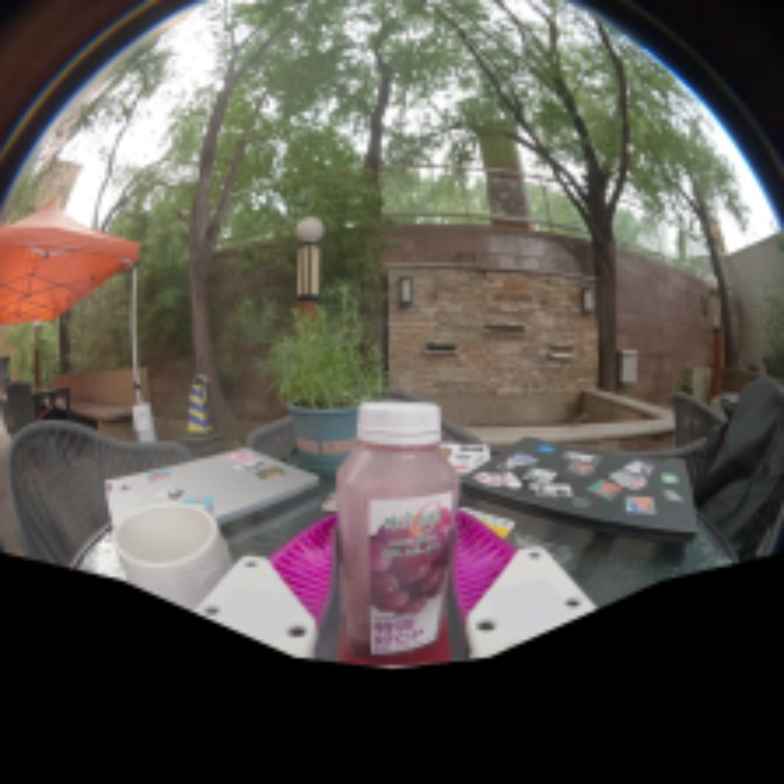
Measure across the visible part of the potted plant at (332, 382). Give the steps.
Real span ≈ 17.8 cm
Endpoints: (284, 398), (384, 365)
Span in pixels = √((384 − 284)² + (398 − 365)²) = 105 px
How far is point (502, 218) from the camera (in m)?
2.664
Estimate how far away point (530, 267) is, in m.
2.745
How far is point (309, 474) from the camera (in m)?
0.441
